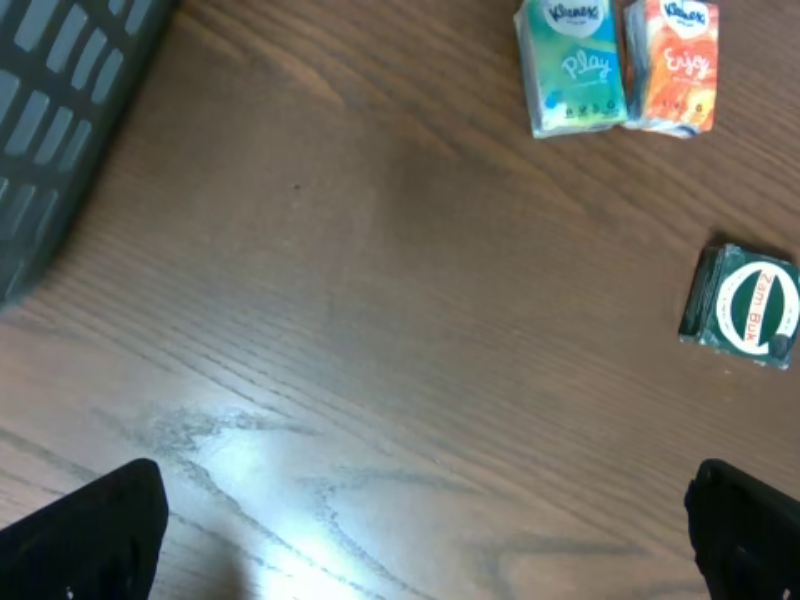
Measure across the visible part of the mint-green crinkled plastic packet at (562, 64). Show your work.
Physical span ~ 5.3 cm
Opposite edges: (523, 70), (619, 57)
Apparent span = sqrt((619 - 523)**2 + (70 - 57)**2) = 97 px
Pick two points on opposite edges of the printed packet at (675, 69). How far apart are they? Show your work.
Physical span ~ 5.1 cm
Opposite edges: (632, 69), (717, 69)
Apparent span = 717 - 632 = 85 px
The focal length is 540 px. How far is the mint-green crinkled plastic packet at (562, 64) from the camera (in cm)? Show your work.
Depth = focal length * physical span / apparent span = 540 * 5.3 / 97 = 29.5 cm
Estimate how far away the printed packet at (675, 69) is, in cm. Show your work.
Depth = focal length * physical span / apparent span = 540 * 5.1 / 85 = 32.4 cm
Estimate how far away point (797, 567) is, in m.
0.069
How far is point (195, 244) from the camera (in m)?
0.310
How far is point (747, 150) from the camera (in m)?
0.347
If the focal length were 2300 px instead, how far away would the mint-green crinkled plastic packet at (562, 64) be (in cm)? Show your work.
Depth = focal length * physical span / apparent span = 2300 * 5.3 / 97 = 125.7 cm
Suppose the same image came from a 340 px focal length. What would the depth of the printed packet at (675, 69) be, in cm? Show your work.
Depth = focal length * physical span / apparent span = 340 * 5.1 / 85 = 20.4 cm
